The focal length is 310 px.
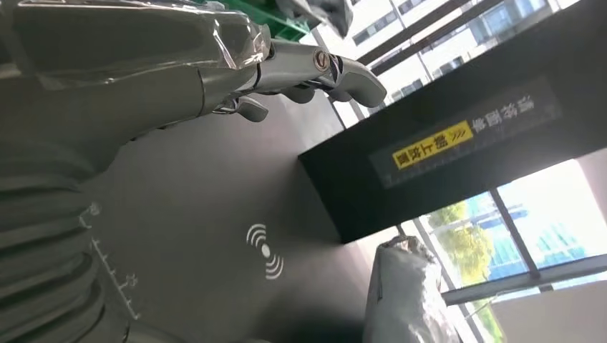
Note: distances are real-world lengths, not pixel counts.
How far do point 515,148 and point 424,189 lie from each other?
0.11 meters

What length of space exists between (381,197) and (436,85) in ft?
0.51

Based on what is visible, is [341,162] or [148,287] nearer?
[148,287]

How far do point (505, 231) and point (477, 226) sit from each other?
254 millimetres

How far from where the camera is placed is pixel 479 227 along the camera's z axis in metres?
3.16

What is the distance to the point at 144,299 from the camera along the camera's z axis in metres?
0.19

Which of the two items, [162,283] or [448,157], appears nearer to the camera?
[162,283]

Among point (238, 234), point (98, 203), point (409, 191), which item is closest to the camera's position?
point (98, 203)

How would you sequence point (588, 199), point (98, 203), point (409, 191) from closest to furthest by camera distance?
point (98, 203), point (409, 191), point (588, 199)

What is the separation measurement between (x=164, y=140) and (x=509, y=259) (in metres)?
3.64

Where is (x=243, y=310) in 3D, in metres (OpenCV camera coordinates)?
(-0.049, 0.110, 0.248)

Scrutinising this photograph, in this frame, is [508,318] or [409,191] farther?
[508,318]

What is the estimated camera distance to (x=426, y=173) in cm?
38.7

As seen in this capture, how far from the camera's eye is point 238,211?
294mm

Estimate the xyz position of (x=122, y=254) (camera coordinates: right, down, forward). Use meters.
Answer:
(-0.112, 0.050, 0.189)

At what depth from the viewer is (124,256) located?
18.9 centimetres

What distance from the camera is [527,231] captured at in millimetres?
2901

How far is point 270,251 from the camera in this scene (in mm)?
308

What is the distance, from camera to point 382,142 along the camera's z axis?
0.40 m

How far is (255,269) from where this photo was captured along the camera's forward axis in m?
0.28

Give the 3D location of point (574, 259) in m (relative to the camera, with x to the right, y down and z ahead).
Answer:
(2.446, 0.775, 2.760)

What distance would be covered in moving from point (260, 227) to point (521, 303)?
326.6cm

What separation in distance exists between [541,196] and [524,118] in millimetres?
3161
